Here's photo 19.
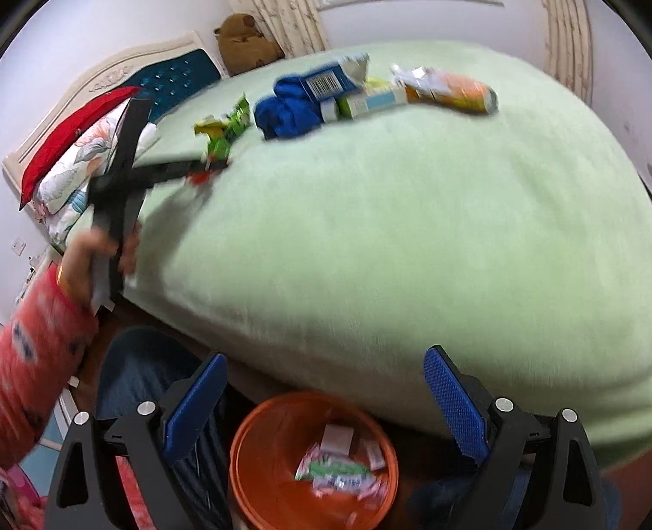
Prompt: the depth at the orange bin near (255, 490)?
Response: Approximately 293 millimetres.

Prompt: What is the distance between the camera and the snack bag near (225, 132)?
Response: Approximately 362 millimetres.

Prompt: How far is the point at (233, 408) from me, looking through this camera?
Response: Approximately 367 millimetres.

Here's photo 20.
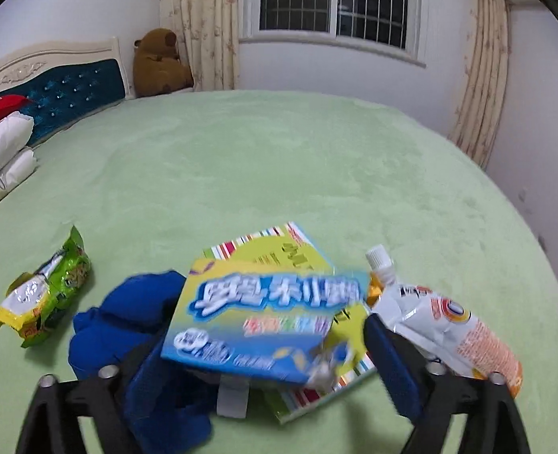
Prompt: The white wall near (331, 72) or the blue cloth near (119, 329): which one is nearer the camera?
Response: The blue cloth.

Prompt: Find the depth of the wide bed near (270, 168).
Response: Approximately 391 millimetres.

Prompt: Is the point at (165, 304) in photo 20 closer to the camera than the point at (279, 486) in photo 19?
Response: Yes.

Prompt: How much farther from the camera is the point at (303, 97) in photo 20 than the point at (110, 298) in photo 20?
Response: Approximately 996 millimetres.

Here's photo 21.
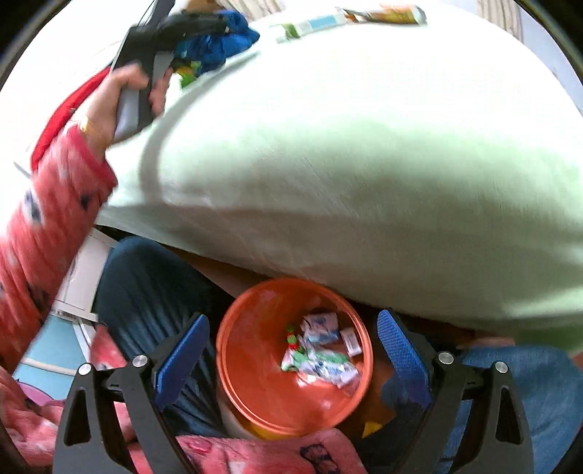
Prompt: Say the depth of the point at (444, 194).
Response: Approximately 87 millimetres.

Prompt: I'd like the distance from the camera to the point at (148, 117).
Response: Approximately 159 millimetres.

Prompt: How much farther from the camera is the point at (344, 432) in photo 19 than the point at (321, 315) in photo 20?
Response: 326 millimetres.

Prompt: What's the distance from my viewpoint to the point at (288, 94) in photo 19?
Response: Approximately 291 millimetres.

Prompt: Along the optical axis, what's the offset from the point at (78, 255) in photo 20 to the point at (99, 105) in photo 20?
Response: Approximately 1062 millimetres.

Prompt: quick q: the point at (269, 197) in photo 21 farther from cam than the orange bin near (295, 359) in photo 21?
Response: No.

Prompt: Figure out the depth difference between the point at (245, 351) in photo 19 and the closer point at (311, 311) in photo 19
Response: Approximately 123 millimetres.

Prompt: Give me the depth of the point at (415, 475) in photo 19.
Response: Approximately 373 millimetres.

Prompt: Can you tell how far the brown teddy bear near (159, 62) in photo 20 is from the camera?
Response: Approximately 1539 millimetres.

